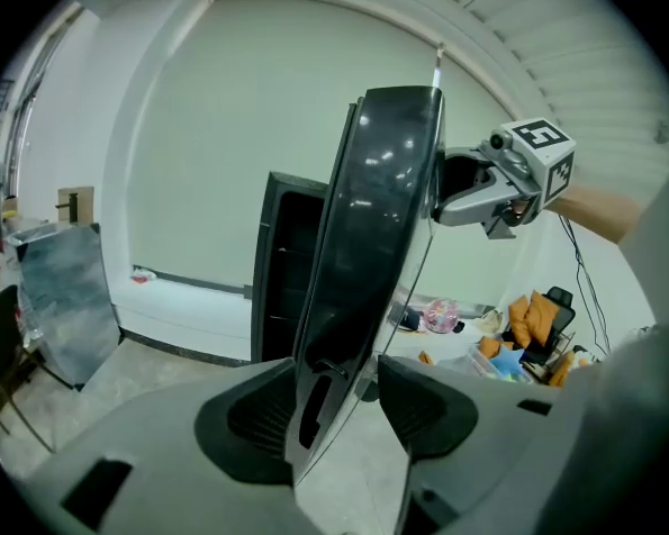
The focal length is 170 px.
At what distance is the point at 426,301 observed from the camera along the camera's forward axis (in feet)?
4.31

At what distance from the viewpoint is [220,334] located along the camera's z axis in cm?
82.2

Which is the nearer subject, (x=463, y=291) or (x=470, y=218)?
(x=470, y=218)

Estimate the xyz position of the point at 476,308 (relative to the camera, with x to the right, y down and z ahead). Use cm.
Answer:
(165.5, 46.5, 161.6)

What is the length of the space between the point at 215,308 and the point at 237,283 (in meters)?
0.20

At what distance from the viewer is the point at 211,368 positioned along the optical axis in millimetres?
806

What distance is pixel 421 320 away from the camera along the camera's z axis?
1.22 metres

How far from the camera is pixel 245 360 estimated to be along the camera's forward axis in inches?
34.22

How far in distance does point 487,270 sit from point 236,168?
2133mm

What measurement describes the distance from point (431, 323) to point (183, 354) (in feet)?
5.70

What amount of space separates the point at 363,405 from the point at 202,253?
1.38 meters

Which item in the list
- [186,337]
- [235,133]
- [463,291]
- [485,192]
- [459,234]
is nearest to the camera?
[485,192]

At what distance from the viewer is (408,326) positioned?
110.6 centimetres

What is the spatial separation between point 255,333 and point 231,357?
69.3 centimetres

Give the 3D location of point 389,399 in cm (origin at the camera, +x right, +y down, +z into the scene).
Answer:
(3.1, 7.5, 7.8)

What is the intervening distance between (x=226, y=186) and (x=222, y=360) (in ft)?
3.31

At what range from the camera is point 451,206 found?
0.464 feet

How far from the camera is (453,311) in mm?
1136

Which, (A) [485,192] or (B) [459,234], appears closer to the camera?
(A) [485,192]

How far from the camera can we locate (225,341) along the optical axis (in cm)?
83.0

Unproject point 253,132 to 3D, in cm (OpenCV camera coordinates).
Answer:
(-41.9, -71.3, 71.0)

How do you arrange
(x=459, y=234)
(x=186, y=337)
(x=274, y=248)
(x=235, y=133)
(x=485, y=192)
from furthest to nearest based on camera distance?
(x=459, y=234)
(x=186, y=337)
(x=235, y=133)
(x=274, y=248)
(x=485, y=192)
